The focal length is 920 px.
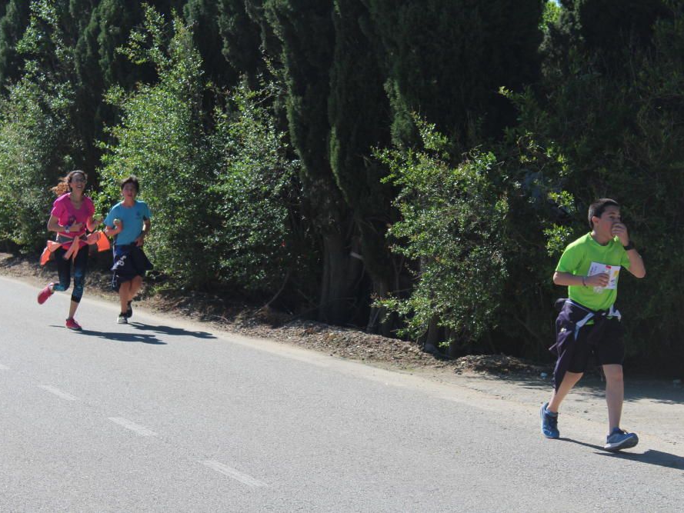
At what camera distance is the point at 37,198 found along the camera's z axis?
20.5 meters

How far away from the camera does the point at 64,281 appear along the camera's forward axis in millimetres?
12294

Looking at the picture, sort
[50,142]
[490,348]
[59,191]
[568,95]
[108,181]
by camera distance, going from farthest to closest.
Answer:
[50,142]
[108,181]
[59,191]
[490,348]
[568,95]

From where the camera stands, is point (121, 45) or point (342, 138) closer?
point (342, 138)

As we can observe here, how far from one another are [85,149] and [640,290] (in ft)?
47.5

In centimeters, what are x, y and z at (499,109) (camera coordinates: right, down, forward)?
(176, -164, 1024)

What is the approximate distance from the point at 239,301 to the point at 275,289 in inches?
36.7

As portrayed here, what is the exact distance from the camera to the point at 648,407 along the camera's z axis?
8227 mm

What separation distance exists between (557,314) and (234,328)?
5.27 meters

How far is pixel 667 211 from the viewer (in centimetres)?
854

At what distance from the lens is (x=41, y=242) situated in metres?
21.7

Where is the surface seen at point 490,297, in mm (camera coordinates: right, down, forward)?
(1537, 422, 9502)

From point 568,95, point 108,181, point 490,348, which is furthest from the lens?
point 108,181

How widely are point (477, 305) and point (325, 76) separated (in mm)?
4291

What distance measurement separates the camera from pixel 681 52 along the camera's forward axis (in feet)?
29.0

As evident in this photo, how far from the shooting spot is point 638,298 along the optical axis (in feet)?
28.6

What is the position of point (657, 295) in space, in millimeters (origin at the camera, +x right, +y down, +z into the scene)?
(2918, 363, 8510)

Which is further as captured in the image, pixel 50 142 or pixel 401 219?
pixel 50 142

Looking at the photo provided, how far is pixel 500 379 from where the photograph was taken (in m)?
9.57

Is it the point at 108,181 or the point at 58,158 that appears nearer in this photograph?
the point at 108,181

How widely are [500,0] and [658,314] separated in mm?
3727

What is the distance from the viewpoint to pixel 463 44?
32.9 ft

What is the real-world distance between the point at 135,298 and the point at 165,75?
155 inches
